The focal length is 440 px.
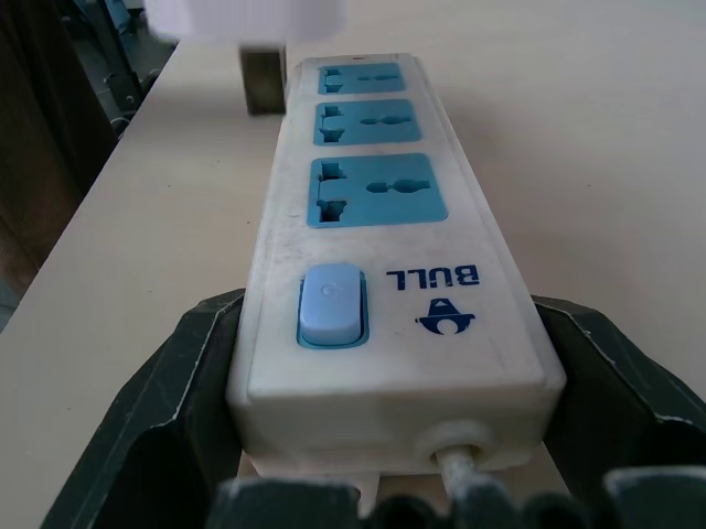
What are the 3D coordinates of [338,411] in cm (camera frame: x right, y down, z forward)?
(-0.1, 2.3, 6.8)

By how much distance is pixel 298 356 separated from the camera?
7.1 cm

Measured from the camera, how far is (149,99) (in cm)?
26.2

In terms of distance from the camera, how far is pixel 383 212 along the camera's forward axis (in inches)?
3.81

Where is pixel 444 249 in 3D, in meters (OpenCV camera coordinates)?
(0.019, -0.003, 0.086)

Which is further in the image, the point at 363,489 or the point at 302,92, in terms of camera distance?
the point at 302,92

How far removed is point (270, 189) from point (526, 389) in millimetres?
72

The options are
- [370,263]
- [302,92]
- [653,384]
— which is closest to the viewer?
[653,384]

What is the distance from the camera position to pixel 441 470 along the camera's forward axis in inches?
2.81

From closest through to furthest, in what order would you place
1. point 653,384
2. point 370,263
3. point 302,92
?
point 653,384, point 370,263, point 302,92

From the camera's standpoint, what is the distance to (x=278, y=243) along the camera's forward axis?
90mm

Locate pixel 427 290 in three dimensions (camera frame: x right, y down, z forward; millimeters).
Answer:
(14, 5, 79)

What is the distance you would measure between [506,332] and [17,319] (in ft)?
0.466

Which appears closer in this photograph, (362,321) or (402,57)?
(362,321)

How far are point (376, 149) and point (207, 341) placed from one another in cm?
7.3

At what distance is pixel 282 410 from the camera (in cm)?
6.8

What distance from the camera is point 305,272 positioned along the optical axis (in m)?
0.083

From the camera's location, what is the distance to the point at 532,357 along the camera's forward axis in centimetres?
6.9

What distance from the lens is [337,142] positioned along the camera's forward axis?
121mm

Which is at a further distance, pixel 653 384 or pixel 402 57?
pixel 402 57

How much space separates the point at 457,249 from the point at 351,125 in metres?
0.061

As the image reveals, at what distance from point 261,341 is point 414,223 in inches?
1.61
